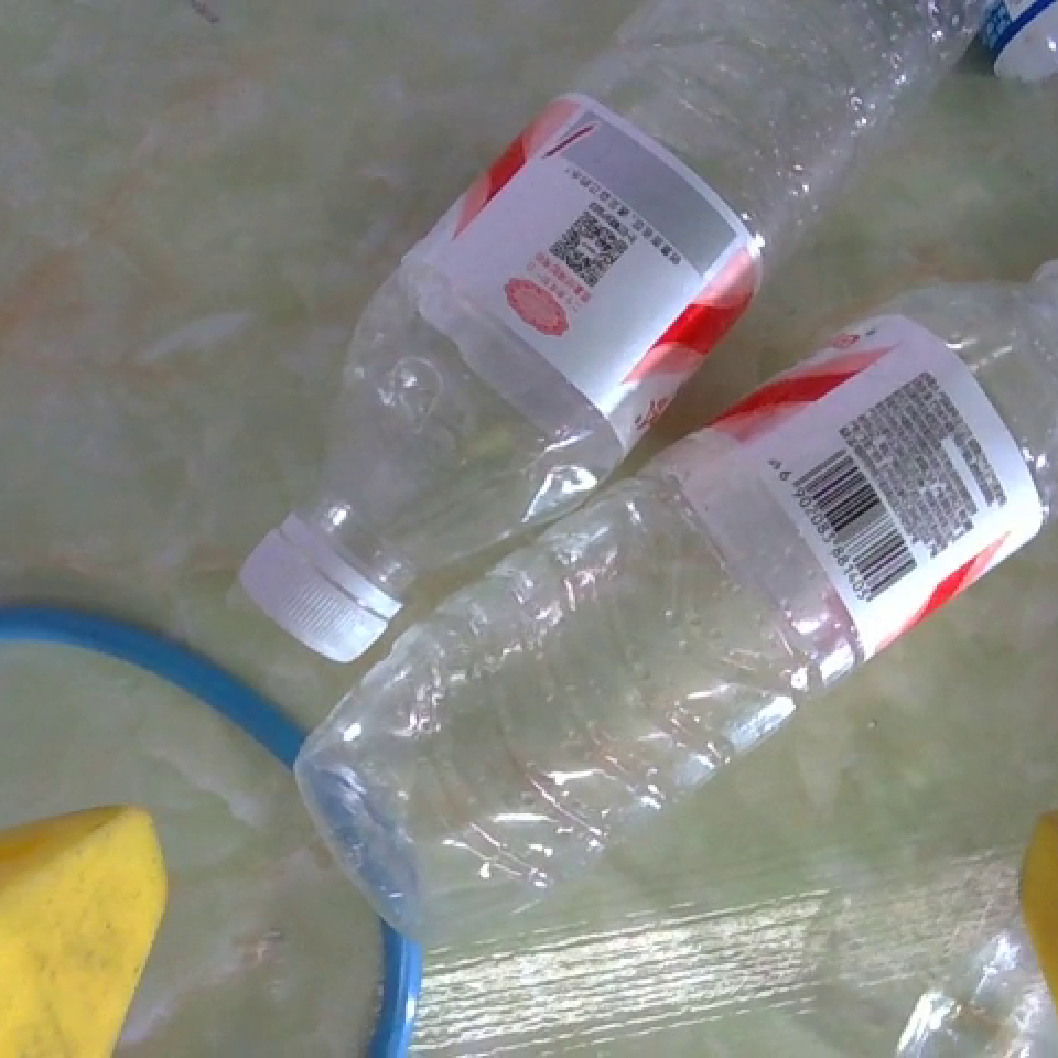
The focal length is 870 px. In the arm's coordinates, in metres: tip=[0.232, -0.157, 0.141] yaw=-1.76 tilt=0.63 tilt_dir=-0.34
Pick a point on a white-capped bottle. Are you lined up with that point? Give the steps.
White-capped bottle: at (640, 644)
Going straight down, the gripper lands at: (551, 726)
Gap right in the image ≈ 0.017 m
Gap up in the image ≈ 0.016 m
Image right, in the arm's axes = (cos(yaw), sin(yaw)) = (cos(-1.76), sin(-1.76)) = (-0.188, -0.982)
Image up, in the arm's axes = (-sin(yaw), cos(yaw)) = (0.982, -0.188)
Move = gap right × image right + gap up × image up = 0.017 × (-0.188, -0.982) + 0.016 × (0.982, -0.188) = (0.013, -0.020) m
New position = tip + move = (0.232, -0.157) + (0.013, -0.020) = (0.245, -0.177) m
Length of the move = √(0.013² + (-0.020)²) = 0.024 m
Lined up (within 0.02 m)? 0.024 ≥ 0.02, so no
